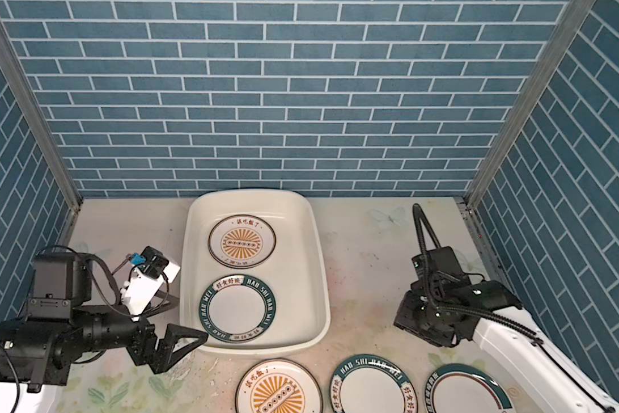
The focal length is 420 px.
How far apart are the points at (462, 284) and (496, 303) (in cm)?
8.0
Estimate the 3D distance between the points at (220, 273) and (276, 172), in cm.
34.5
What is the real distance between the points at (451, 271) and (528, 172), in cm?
56.8
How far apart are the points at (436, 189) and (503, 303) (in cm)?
76.1
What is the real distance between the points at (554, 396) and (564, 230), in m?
0.583
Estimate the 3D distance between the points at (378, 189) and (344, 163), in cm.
15.5
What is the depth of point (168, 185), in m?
1.241
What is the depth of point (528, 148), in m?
1.029
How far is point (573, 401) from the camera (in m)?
0.447
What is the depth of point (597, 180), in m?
0.818
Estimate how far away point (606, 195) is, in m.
0.795
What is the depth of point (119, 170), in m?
1.193
